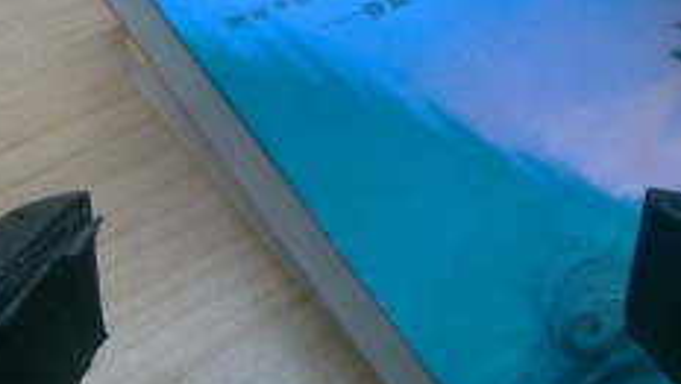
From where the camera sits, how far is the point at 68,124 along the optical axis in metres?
0.162

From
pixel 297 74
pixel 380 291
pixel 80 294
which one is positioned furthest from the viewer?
pixel 297 74

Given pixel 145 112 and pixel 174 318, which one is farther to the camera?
pixel 145 112

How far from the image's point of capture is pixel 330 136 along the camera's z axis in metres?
0.126

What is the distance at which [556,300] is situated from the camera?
0.111 m

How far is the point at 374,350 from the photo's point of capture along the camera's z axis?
0.119m

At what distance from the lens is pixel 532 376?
106mm

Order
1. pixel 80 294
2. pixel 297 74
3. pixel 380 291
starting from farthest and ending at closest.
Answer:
1. pixel 297 74
2. pixel 380 291
3. pixel 80 294

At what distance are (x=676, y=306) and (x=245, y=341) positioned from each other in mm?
86

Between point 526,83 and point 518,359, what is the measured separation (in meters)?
0.063

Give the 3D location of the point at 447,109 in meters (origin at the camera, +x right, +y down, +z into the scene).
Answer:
(0.022, -0.017, 0.134)

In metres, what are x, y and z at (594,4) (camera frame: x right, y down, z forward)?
(0.062, -0.046, 0.159)

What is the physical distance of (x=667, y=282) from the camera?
84mm

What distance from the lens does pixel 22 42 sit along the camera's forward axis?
6.89 inches

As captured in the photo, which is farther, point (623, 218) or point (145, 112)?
point (145, 112)

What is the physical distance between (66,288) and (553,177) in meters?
0.093

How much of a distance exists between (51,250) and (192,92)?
0.230ft

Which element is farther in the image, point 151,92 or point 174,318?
point 151,92

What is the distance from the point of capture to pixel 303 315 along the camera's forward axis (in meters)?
0.143

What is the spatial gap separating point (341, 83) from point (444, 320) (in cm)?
5.4

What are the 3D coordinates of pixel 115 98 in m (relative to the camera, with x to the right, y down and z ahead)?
(-0.061, -0.026, 0.169)

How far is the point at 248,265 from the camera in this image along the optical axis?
5.83 inches

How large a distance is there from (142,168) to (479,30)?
0.088 metres
